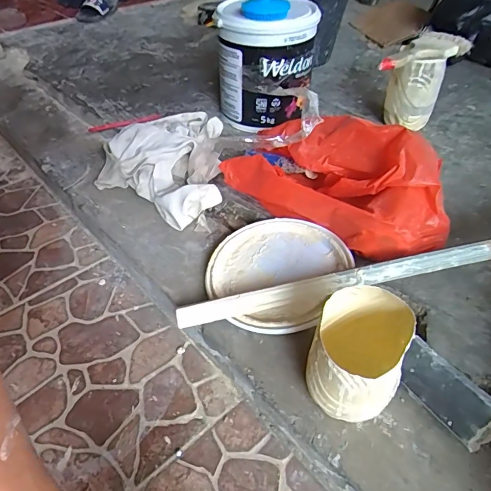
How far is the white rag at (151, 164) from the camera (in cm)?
65.7
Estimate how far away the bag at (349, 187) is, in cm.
56.0
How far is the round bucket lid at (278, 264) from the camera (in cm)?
49.7
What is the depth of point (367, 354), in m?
0.329
